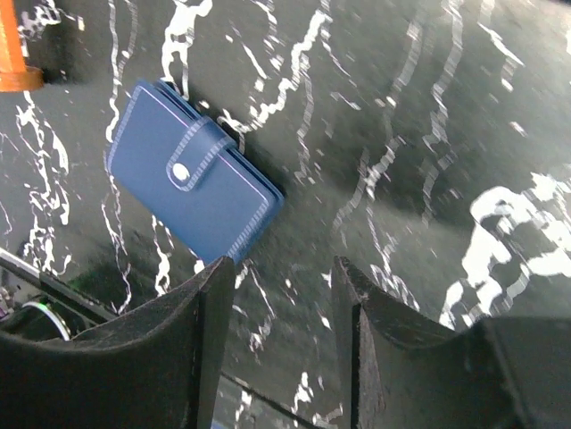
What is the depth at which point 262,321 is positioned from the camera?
0.888ft

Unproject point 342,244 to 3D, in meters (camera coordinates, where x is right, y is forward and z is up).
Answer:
(0.032, 0.218, -0.017)

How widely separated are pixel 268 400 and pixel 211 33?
10.40 inches

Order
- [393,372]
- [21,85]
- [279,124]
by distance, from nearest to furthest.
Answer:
1. [393,372]
2. [279,124]
3. [21,85]

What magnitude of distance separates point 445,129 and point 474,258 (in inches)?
2.60

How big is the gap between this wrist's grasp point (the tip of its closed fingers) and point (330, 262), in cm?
8.3

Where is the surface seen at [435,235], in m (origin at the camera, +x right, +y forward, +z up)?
(0.076, 0.192, -0.011)

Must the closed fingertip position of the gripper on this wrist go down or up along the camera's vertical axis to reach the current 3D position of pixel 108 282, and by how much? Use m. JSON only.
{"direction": "down", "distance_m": 0.040}

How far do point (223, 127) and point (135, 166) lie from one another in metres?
0.062

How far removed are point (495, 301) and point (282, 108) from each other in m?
0.147

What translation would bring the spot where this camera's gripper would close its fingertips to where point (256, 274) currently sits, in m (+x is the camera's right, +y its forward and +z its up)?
(-0.017, 0.107, -0.021)

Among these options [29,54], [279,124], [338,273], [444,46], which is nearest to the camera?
[338,273]

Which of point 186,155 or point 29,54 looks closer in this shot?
point 186,155

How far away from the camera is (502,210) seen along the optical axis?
0.173 meters

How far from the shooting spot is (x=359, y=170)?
197 mm

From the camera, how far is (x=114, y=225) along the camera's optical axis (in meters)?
0.303

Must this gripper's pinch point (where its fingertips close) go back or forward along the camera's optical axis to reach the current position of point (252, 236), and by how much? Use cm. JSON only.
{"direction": "forward", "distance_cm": 7.3}

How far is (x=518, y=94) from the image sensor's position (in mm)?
154

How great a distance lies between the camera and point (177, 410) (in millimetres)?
79

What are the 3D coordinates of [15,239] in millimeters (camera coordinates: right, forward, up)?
(-259, 379, -25)

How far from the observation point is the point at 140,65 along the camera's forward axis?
0.233m

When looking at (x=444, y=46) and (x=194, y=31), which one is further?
(x=194, y=31)

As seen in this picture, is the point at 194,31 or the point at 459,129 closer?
the point at 459,129

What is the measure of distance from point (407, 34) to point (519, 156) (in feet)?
0.235

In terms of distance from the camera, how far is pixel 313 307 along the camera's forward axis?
0.245 meters

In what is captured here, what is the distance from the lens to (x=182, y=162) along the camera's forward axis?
218 millimetres
